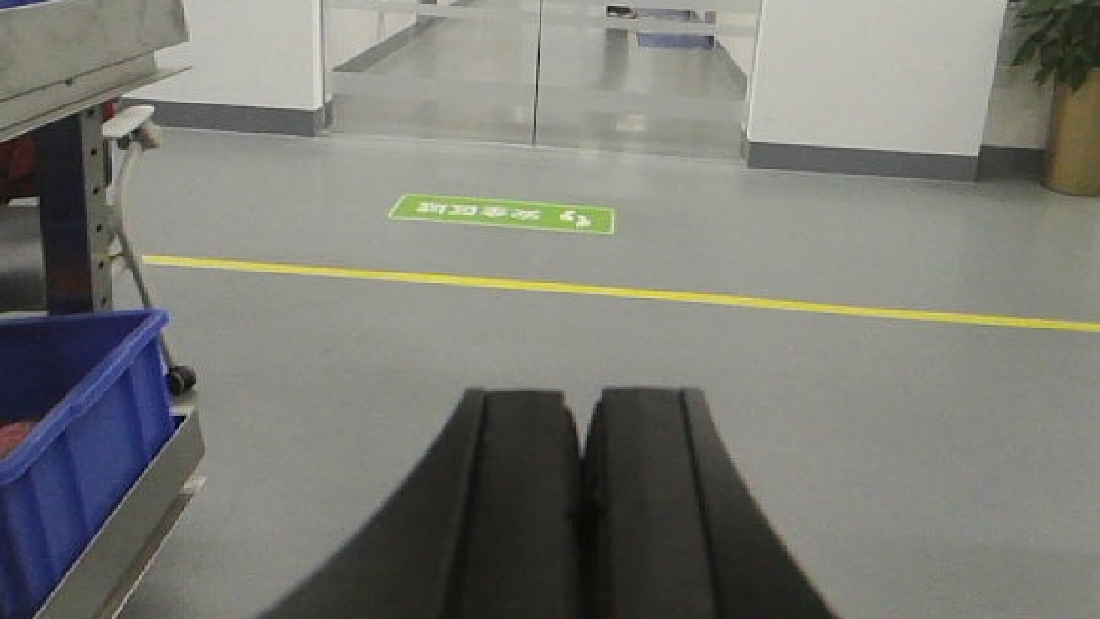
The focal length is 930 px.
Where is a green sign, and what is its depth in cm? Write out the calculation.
Location: (502, 215)
Endpoints: (392, 206), (614, 221)
Apparent size = √((614 − 392)² + (221 − 206)²) = 223 px
Real size ≈ 76.9 cm
Depth = focal length × real size ÷ apparent size = 930 × 76.9 ÷ 223 = 320.7 cm
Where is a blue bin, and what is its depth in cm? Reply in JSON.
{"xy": [65, 433], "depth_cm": 93.6}
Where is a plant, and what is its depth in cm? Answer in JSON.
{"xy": [1091, 54], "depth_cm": 368.4}
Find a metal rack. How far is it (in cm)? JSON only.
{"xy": [75, 54], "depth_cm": 86.4}
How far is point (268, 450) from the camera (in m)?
1.78
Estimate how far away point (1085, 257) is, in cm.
312.8
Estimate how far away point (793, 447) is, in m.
1.90
